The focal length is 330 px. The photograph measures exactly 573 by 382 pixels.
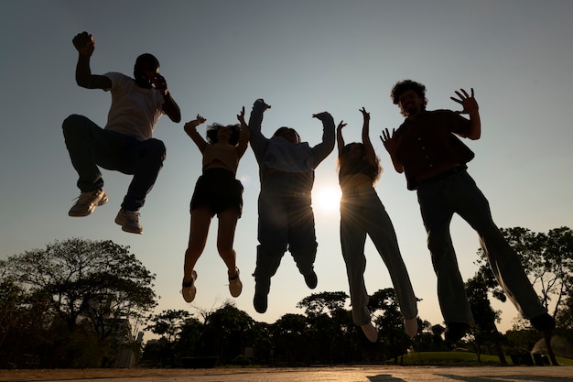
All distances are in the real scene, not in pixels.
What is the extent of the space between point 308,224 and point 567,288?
34.8 meters

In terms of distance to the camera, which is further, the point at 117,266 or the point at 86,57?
the point at 117,266

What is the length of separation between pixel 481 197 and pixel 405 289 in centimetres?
139

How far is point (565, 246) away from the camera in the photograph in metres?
28.4

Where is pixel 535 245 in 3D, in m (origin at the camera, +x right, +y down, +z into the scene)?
(22.12, 4.89, 28.98)

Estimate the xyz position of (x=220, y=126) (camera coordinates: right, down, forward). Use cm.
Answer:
(-106, -103, 521)

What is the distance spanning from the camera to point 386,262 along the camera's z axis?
3922 millimetres

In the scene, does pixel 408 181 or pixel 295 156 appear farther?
pixel 295 156

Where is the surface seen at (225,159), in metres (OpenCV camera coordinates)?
(-0.84, -0.43, 4.52)

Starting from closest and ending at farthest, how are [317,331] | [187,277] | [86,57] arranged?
[86,57], [187,277], [317,331]

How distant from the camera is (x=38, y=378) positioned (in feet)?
12.6

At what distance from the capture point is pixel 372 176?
4.53m

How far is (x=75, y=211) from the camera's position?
10.7ft

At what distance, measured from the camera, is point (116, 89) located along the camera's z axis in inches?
159

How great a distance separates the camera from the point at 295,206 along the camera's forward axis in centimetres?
425

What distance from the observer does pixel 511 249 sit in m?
2.80

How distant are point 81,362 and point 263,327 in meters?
43.6

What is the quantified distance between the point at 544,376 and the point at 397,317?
59.3 meters

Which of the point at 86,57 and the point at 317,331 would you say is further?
the point at 317,331

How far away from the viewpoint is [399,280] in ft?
12.4

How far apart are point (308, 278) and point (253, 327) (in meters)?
57.2

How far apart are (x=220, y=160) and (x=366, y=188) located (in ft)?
6.66

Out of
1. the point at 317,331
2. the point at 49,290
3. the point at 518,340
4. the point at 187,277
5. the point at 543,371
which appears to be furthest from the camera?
the point at 317,331
